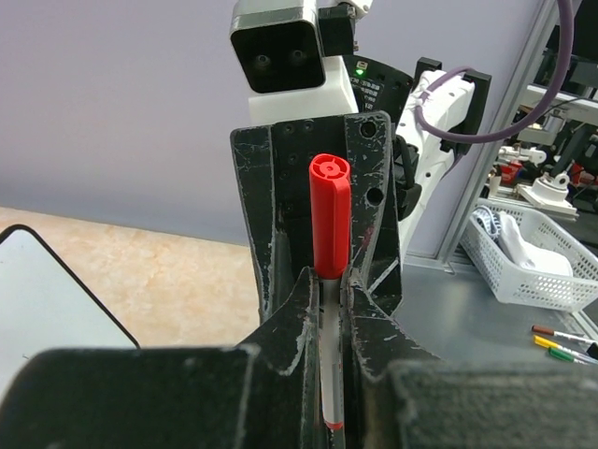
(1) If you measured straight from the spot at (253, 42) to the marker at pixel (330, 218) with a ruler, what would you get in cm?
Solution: About 11.8 centimetres
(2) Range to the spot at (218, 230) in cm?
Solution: About 87.7 centimetres
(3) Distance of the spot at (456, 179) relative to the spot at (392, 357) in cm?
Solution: About 81.7 centimetres
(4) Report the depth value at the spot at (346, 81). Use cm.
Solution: About 22.7 centimetres
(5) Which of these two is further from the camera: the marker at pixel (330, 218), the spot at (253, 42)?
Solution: The spot at (253, 42)
